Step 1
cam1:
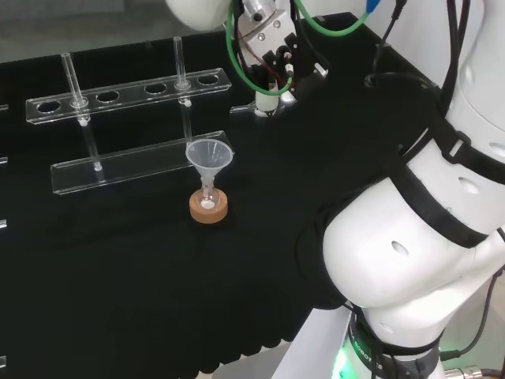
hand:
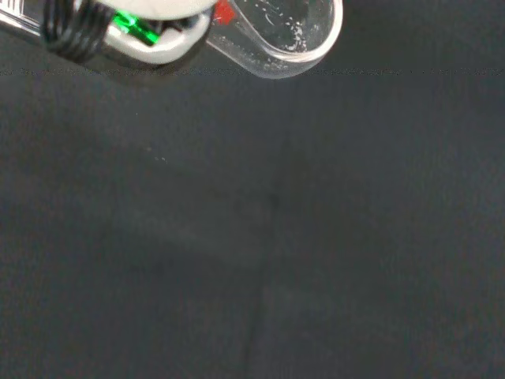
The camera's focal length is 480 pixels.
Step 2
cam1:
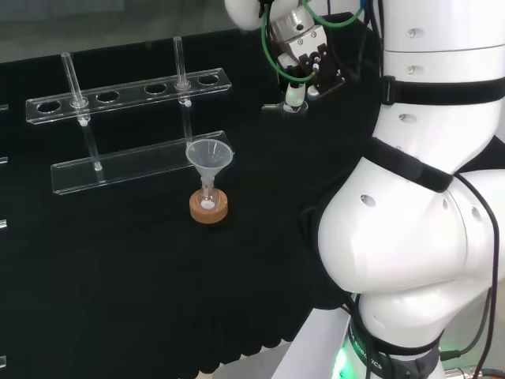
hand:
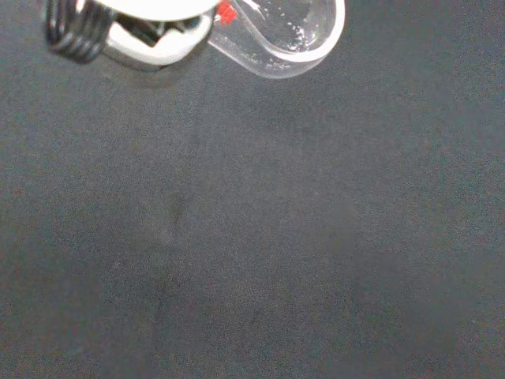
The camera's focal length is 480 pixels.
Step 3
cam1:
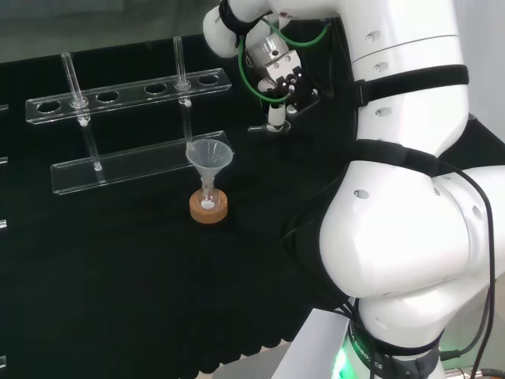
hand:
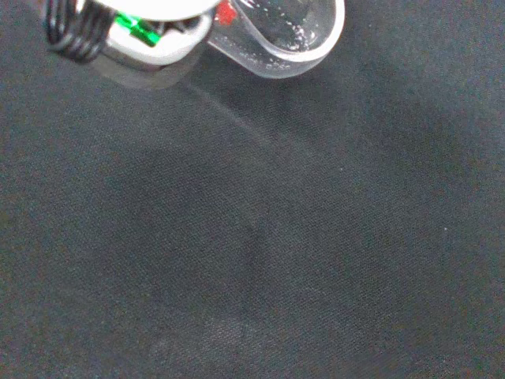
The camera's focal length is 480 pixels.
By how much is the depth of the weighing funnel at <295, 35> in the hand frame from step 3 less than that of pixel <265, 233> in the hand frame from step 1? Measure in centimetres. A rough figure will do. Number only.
21
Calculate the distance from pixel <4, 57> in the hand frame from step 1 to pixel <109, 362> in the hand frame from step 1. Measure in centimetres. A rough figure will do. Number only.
22
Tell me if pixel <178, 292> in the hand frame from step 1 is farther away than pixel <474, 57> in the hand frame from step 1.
No.
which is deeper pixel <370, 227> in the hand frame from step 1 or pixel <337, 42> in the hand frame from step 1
pixel <337, 42> in the hand frame from step 1
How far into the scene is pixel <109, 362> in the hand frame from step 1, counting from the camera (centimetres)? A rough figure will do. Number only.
30
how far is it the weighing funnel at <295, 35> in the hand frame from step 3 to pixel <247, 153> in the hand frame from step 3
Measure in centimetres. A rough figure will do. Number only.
5
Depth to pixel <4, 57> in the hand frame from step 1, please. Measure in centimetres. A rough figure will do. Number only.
34
